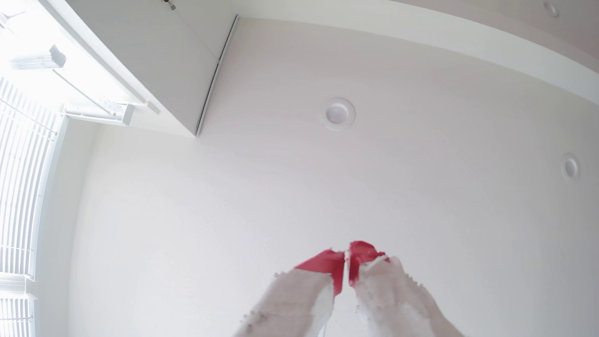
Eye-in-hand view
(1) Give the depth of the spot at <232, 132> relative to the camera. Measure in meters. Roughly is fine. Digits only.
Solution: 1.16
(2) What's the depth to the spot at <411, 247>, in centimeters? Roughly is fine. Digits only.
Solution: 105
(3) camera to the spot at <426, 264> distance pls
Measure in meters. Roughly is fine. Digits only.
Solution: 1.03
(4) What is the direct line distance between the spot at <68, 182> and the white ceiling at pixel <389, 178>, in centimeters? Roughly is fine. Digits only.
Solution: 110
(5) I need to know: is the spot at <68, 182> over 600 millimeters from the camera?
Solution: yes
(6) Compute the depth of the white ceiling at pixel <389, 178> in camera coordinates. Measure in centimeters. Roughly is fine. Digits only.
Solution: 109
